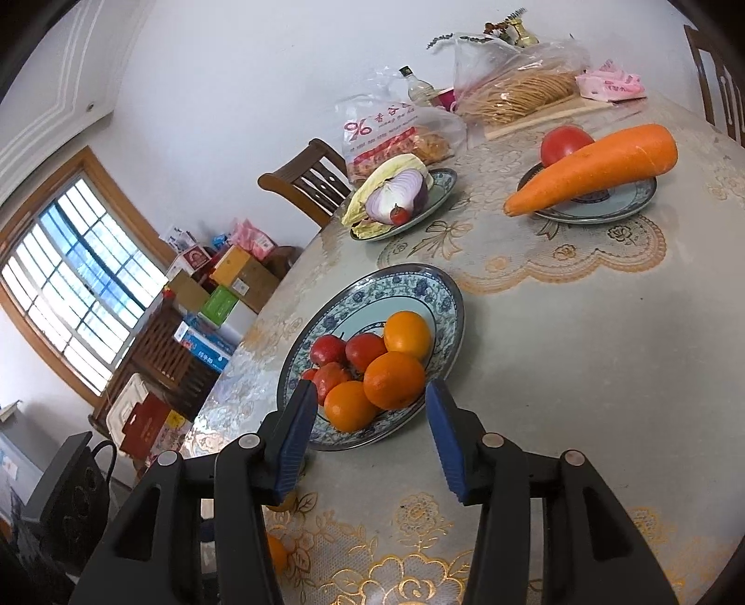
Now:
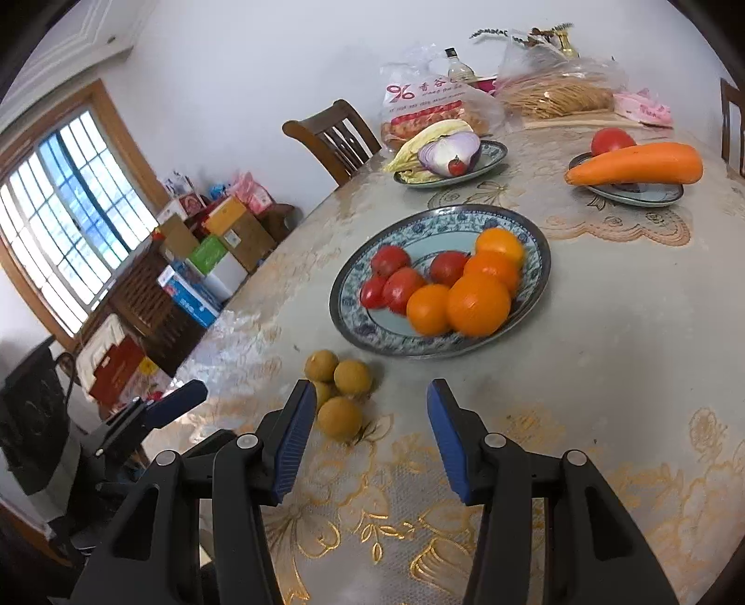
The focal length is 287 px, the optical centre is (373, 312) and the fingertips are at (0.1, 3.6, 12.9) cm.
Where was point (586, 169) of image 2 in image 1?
[526, 194]
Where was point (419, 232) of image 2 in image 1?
[359, 301]
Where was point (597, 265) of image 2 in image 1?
[532, 323]
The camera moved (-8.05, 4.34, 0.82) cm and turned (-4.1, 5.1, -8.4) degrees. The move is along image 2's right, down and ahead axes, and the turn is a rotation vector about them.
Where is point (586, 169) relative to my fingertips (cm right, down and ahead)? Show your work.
In image 1: (526, 194)
Lens distortion: too large to triangulate
Estimated depth ≈ 18.6 cm
Right of the camera ≈ 19.9 cm
Down from the camera ≈ -13.4 cm
From the fingertips = (right, down, depth) − fingertips = (19.9, -13.4, 18.6) − (0.1, 3.6, 12.9) = (19.8, -17.0, 5.7) cm
If I closed now, would that point be between the fingertips? no
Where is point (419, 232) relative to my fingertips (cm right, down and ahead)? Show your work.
In image 1: (359, 301)
Lens distortion: small
With the camera's turn undone = (359, 301) rotated by (4.1, -5.1, 8.4) degrees = (336, 276)
Shift in x = 336 − 419 = -83 px
Pixels from centre = 336 − 373 = -37 px
Depth = (focal length × move right − pixels from centre × move ahead) / shift = (287 × (-8.05) − (-37) × 0.82) / (-83) = (-2310.35 − (-30.34)) / (-83) = -2280.01 / (-83) = 27.5 cm
Right of the camera ≈ 4.6 cm
Down from the camera ≈ -7.9 cm
From the fingertips = (right, down, depth) − fingertips = (4.6, -7.9, 27.5) − (0.1, 3.6, 12.9) = (4.5, -11.5, 14.6) cm
If I closed now, would that point be between the fingertips? no
